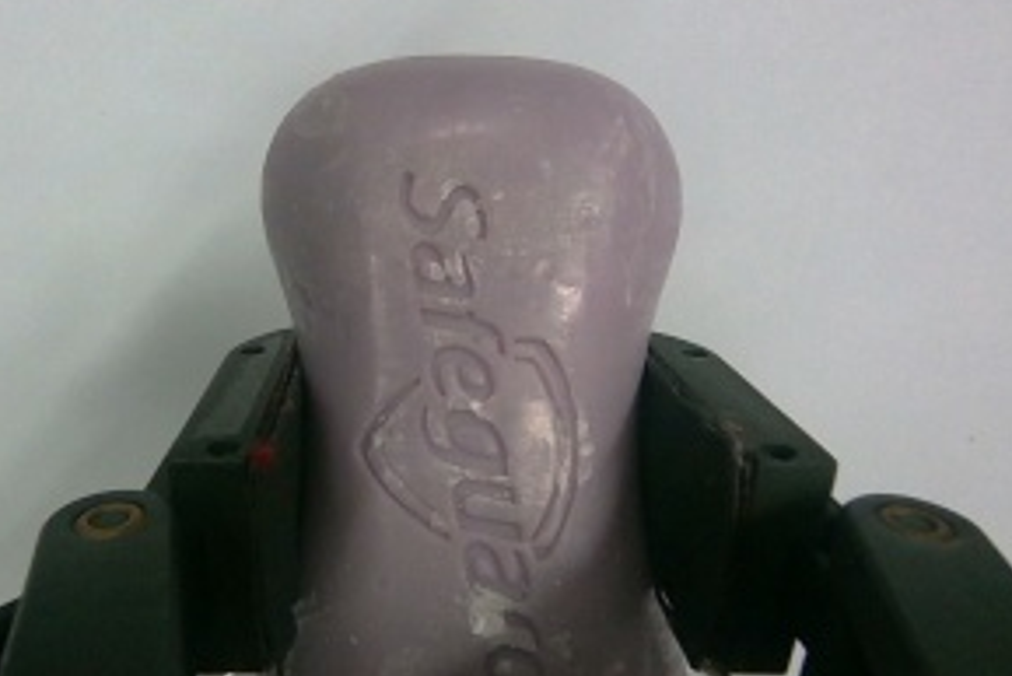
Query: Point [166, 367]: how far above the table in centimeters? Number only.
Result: 0
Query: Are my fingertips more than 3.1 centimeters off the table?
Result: Yes.
